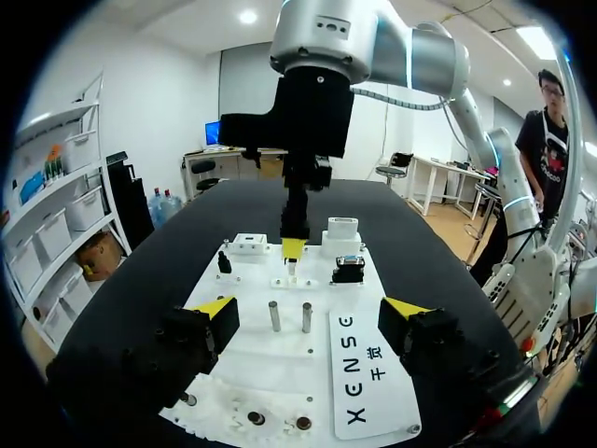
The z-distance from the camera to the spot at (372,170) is 2.80 m.
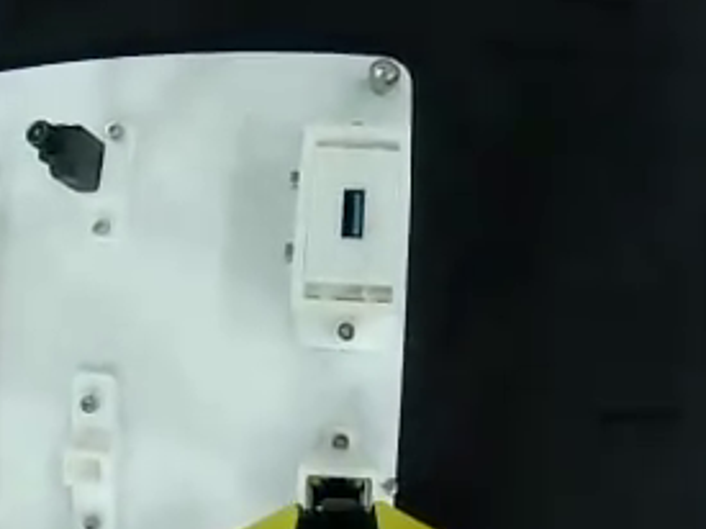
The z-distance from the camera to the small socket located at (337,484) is 0.13 m.
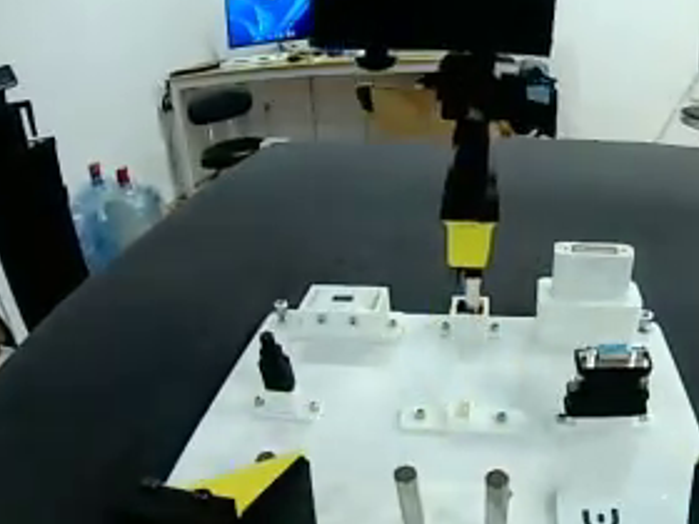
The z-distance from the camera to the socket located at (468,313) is 0.30 m.
